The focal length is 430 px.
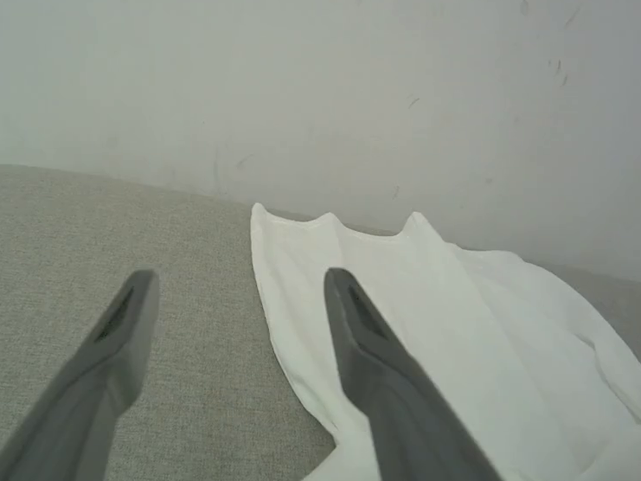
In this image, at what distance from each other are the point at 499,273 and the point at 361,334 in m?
0.368

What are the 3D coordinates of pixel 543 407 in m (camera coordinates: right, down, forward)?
(0.138, 0.104, 0.290)

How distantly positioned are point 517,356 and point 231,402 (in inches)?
8.15

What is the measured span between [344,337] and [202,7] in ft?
1.627

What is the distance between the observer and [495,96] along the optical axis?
584 millimetres

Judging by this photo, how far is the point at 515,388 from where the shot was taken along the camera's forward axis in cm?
29.6

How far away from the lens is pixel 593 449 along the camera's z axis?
0.275 metres

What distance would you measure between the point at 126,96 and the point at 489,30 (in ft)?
1.498

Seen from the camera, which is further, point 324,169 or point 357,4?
point 324,169

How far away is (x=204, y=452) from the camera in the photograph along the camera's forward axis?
211 mm

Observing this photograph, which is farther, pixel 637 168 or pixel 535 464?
pixel 637 168

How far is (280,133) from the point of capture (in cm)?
56.8

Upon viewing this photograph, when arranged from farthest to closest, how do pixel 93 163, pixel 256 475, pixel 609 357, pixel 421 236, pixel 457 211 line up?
pixel 457 211
pixel 93 163
pixel 421 236
pixel 609 357
pixel 256 475

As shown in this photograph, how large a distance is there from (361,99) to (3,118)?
0.475 m

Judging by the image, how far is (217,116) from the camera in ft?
1.780

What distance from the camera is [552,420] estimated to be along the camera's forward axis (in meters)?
0.284

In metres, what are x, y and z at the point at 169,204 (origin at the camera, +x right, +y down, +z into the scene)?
(-0.145, -0.034, 0.394)

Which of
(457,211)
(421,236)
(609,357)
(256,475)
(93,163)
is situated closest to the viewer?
(256,475)

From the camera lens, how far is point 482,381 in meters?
0.295

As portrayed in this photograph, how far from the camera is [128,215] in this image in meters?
0.363

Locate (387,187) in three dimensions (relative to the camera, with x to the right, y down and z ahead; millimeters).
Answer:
(94, -78, 640)

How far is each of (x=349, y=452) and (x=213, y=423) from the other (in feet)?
0.235

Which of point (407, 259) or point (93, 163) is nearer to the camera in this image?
point (407, 259)
